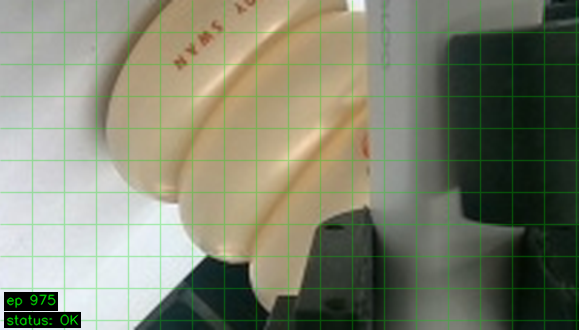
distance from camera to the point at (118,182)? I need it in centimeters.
The depth is 26cm.
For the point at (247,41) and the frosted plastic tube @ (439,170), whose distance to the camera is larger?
The point at (247,41) is the more distant one.
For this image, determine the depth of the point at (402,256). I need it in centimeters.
Its depth is about 9cm.
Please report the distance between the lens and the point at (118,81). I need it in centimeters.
Roughly 20cm.
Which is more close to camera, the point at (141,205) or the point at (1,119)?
The point at (1,119) is nearer the lens.
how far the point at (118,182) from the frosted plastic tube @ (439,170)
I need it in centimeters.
About 20cm apart.
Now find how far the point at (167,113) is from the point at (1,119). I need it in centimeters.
Estimated: 4cm.
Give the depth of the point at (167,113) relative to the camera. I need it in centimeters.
Roughly 19cm from the viewpoint.
